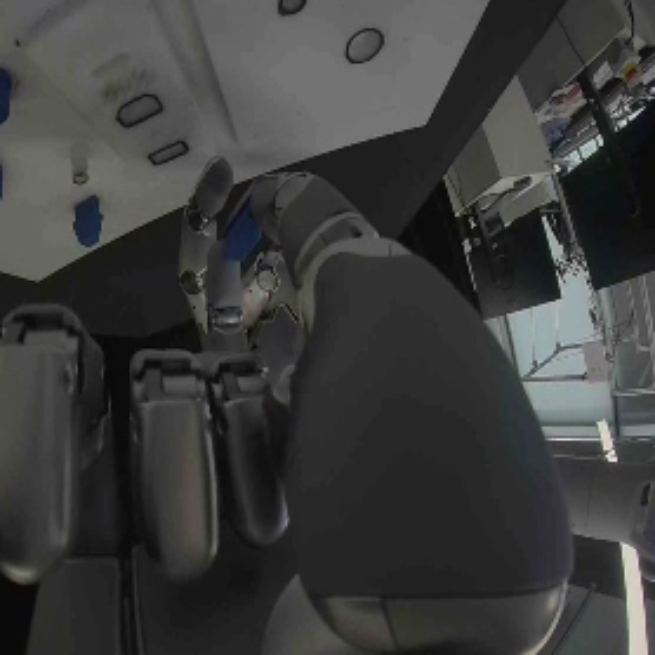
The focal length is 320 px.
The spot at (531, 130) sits 1.301 metres from the camera.
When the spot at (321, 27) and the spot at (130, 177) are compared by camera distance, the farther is the spot at (130, 177).
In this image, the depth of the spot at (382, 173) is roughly 0.326 metres.
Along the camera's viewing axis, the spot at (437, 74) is 0.188 metres out.
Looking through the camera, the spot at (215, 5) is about 0.095 metres away.
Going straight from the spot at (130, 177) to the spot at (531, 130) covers 1.764 metres.
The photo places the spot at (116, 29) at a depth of 0.083 metres.
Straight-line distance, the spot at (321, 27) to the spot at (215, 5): 0.052 metres.
